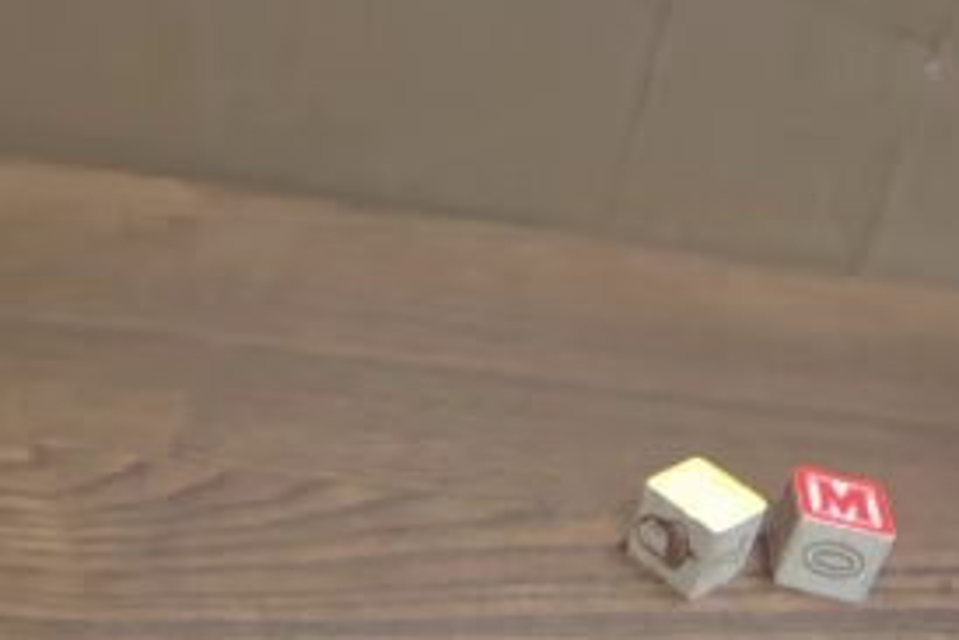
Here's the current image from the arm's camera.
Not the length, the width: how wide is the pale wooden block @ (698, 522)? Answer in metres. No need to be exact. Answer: ~0.04 metres
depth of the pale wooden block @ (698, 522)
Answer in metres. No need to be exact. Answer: ~0.36 metres
